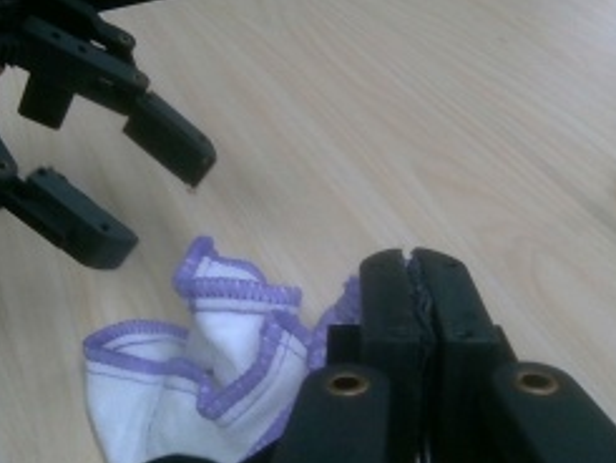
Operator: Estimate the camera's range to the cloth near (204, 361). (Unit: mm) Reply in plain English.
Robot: From the lens, the cloth near (204, 361) is about 226 mm away.
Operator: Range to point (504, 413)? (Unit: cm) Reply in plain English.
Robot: In camera coordinates, point (504, 413) has a depth of 6.3 cm.
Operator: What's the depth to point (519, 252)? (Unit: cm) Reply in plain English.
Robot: Point (519, 252) sits 27.5 cm from the camera.
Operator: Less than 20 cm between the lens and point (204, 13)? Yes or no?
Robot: no
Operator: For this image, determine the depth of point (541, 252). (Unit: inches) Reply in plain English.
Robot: The camera is separated from point (541, 252) by 10.8 in.
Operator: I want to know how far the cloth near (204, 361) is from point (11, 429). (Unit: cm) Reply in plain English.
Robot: The real-world distance between the cloth near (204, 361) and point (11, 429) is approximately 7.8 cm.
